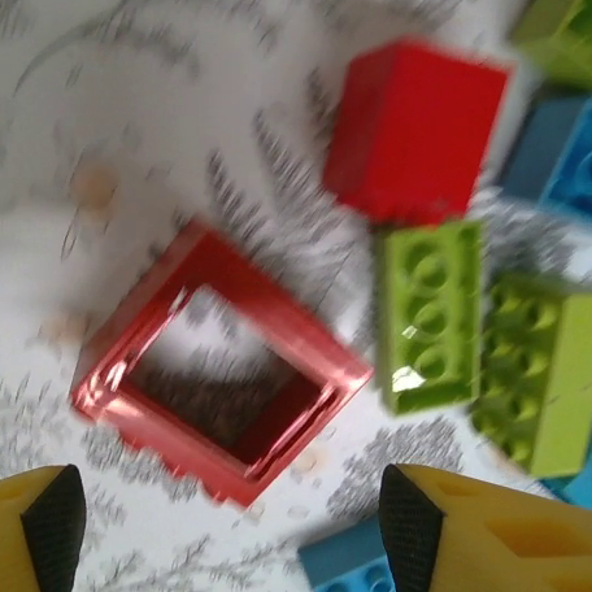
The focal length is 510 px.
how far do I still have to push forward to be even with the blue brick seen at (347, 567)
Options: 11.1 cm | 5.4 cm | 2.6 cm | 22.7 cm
5.4 cm

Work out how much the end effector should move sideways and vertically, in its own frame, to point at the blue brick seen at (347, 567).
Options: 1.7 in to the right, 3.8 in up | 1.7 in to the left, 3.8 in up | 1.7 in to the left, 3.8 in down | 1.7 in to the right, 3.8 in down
1.7 in to the right, 3.8 in down

